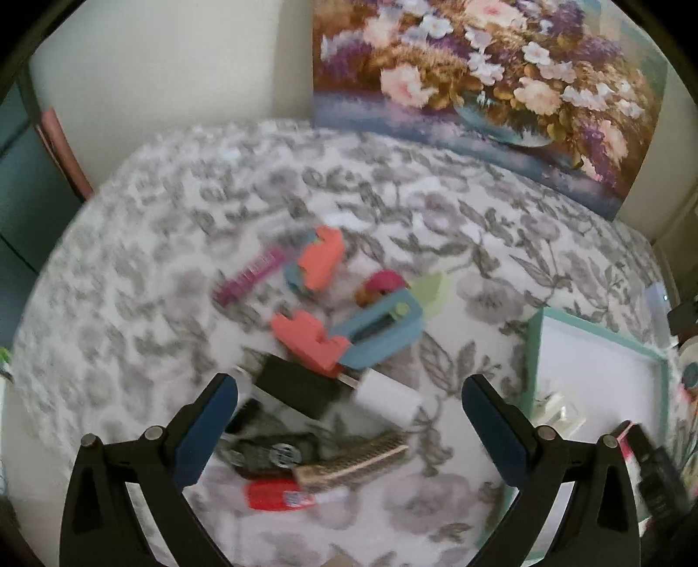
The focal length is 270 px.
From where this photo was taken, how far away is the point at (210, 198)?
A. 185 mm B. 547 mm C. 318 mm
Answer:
C. 318 mm
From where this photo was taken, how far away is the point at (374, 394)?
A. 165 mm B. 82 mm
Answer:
A. 165 mm
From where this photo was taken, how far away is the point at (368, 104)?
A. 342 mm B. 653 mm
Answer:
A. 342 mm
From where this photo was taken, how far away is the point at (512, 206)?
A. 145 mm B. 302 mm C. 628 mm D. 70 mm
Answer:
B. 302 mm
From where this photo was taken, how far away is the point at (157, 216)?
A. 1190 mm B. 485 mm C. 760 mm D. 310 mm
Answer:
D. 310 mm
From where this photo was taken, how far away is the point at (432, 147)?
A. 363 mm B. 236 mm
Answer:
A. 363 mm
